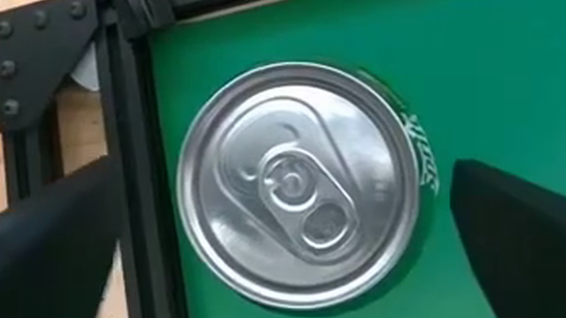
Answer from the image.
Is the can seen at (307, 167) small enough across to fit a 30mm opening? True or false?
false

Find the depth of the can seen at (307, 167).
117mm

